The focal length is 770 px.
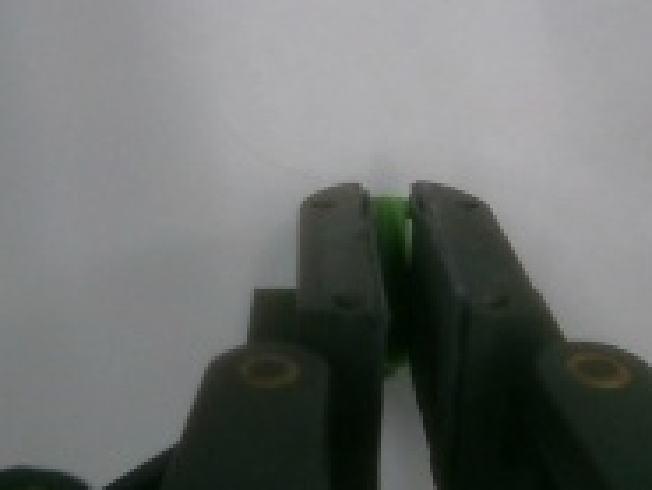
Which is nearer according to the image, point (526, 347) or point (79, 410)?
point (526, 347)

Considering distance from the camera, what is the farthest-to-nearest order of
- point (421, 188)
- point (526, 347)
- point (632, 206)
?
point (632, 206), point (421, 188), point (526, 347)

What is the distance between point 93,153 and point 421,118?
5.2 centimetres

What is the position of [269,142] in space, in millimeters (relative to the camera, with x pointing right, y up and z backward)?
(-9, 16, -119)

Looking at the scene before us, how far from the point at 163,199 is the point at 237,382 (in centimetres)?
5.8

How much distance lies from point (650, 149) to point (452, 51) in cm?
3.4

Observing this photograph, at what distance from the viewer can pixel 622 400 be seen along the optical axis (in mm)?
64

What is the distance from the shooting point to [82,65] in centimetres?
12.1

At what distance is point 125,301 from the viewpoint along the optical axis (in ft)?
0.386

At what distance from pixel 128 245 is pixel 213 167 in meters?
0.018

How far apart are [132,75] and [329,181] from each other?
0.036 metres

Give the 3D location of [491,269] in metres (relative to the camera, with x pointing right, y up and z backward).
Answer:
(0.017, -0.002, -0.078)

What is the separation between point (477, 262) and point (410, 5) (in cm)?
5.8

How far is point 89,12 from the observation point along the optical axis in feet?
0.398

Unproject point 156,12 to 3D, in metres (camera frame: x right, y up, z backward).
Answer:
(-0.027, 0.038, -0.121)

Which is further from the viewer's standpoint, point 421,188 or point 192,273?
point 192,273

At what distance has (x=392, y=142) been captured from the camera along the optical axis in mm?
119

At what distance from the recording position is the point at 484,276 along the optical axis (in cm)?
7.7

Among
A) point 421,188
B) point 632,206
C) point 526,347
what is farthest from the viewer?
point 632,206

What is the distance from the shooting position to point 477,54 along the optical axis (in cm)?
12.0

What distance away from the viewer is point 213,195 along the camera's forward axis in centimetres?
11.9

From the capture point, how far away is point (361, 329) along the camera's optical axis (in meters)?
0.073

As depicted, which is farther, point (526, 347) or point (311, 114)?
point (311, 114)
